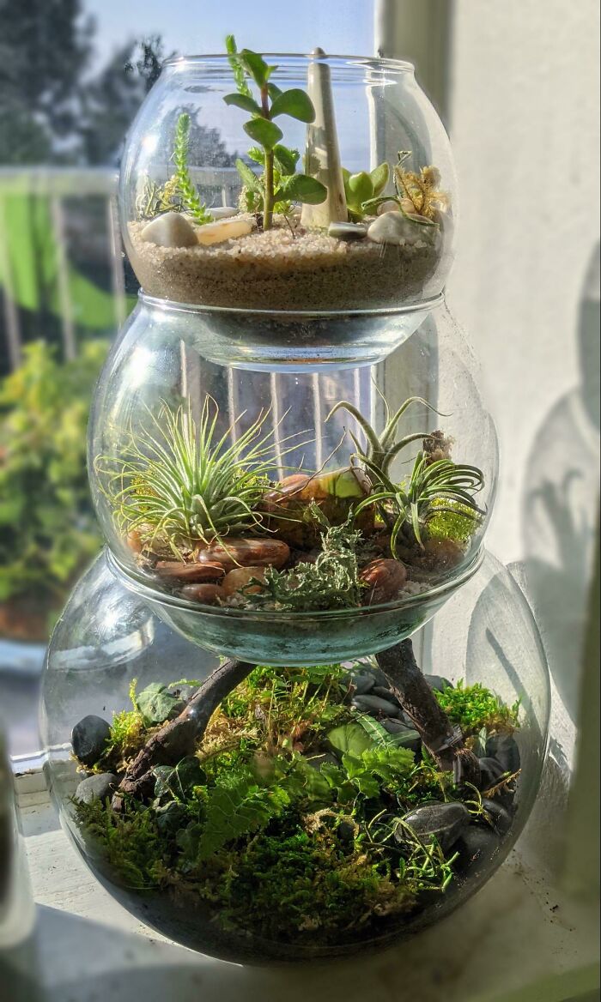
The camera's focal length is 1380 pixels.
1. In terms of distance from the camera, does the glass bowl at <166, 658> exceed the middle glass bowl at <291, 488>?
Yep.
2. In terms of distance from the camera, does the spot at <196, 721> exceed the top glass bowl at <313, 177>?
Yep.
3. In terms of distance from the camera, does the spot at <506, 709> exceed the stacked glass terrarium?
Yep.
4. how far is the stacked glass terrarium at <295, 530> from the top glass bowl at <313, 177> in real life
125 mm.
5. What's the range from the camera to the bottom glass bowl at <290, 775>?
541 mm.
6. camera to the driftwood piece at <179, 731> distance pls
564 mm.
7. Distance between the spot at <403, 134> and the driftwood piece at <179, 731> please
252 mm.
